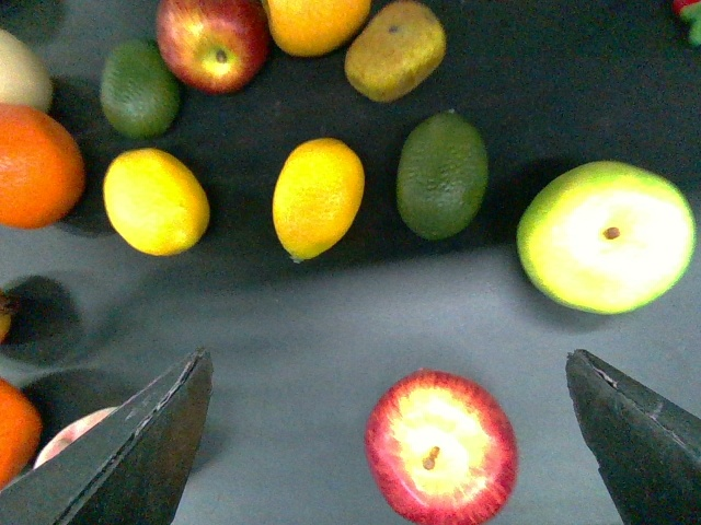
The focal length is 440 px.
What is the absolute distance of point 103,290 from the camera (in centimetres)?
35.7

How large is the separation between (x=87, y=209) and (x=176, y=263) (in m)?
0.100

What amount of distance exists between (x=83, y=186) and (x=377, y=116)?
0.244 m

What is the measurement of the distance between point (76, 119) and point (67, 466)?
1.346 ft

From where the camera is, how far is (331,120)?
1.104 feet

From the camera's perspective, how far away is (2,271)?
1.241 ft

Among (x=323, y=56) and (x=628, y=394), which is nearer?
(x=628, y=394)

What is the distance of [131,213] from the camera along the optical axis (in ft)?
0.954

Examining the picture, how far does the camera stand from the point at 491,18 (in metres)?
0.325

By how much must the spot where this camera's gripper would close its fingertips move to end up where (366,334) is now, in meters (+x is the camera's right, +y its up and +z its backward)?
(0.003, -0.024, -0.208)

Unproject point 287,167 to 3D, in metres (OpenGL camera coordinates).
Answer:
(-0.041, 0.065, -0.283)

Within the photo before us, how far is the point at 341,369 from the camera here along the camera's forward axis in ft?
1.012

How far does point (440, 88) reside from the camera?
32.3 centimetres

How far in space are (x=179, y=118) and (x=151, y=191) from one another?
0.102m

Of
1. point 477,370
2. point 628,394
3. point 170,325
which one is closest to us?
point 628,394

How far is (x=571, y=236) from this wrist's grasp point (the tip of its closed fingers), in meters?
0.181

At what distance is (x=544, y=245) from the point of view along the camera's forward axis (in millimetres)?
245

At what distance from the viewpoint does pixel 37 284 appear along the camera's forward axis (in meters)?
0.369

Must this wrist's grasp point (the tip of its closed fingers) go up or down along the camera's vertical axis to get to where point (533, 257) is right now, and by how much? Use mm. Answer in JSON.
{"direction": "up", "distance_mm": 28}

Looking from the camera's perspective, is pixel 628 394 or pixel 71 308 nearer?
pixel 628 394

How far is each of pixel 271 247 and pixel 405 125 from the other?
0.137 meters

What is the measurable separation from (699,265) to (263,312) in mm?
293

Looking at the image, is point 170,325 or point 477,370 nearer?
point 477,370

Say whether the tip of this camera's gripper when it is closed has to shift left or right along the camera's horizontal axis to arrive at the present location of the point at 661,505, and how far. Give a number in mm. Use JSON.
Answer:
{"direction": "right", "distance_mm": 45}

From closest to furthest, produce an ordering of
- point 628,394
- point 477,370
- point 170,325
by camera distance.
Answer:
point 628,394 < point 477,370 < point 170,325

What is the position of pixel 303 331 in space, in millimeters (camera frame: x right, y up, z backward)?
(-34, -47, -318)

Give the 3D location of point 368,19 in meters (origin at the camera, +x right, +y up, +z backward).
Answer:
(0.013, 0.189, -0.328)
